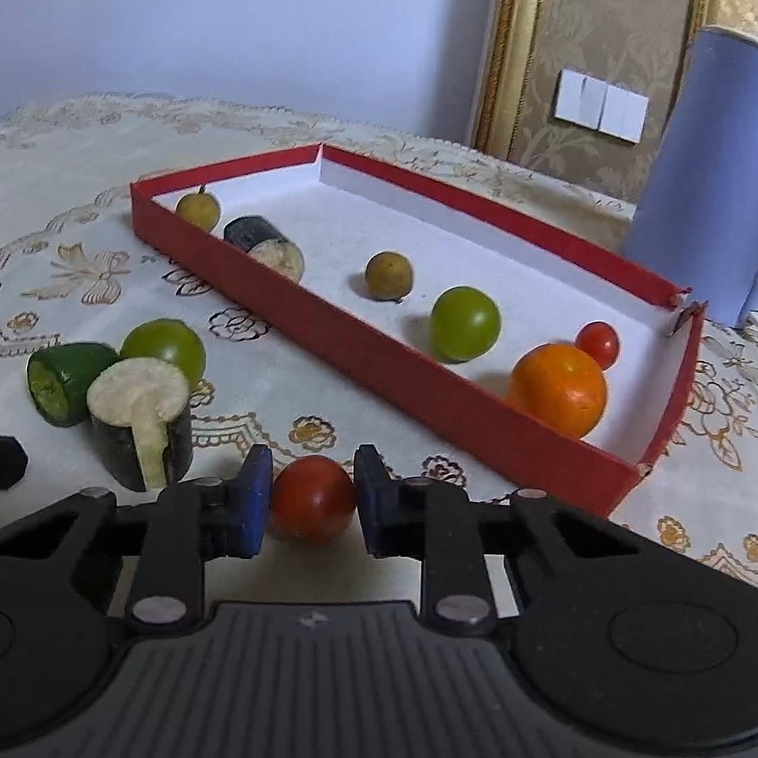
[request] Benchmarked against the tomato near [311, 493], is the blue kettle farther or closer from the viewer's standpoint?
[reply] farther
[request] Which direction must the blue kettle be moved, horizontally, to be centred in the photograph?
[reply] left
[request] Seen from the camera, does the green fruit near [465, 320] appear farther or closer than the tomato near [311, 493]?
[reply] farther
